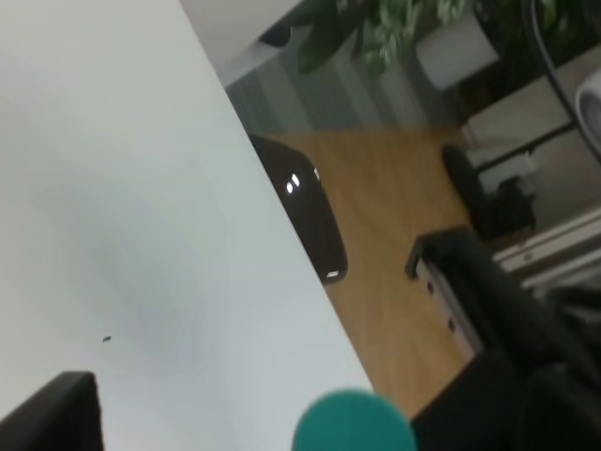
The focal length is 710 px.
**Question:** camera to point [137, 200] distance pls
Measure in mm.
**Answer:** 478 mm

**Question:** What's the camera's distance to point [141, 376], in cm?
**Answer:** 41.8 cm

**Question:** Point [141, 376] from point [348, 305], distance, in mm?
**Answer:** 1831 mm

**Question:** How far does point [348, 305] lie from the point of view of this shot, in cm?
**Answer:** 222.6 cm

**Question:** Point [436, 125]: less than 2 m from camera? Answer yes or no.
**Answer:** No

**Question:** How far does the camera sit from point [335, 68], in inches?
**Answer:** 113.8 in

